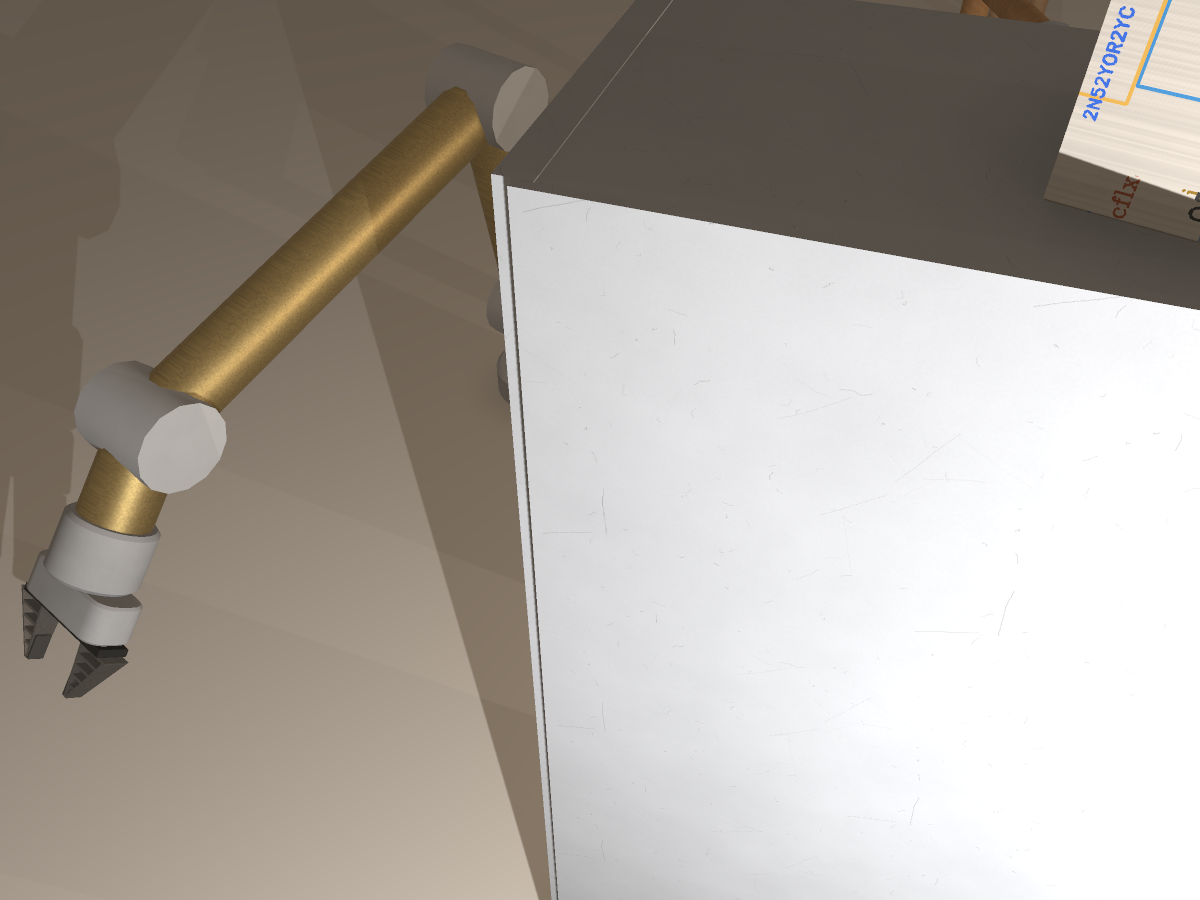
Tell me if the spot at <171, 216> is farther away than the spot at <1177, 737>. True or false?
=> True.
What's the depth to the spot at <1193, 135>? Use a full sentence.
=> The spot at <1193, 135> is at a depth of 23 centimeters.
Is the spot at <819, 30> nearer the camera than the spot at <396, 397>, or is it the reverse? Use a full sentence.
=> Comparing the spot at <819, 30> and the spot at <396, 397>, the smaller distance from the camera belongs to the spot at <819, 30>.
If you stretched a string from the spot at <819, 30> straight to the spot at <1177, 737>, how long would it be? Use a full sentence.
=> distance from the spot at <819, 30> to the spot at <1177, 737> is roughly 25 centimeters
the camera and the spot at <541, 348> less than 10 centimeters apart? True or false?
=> False.
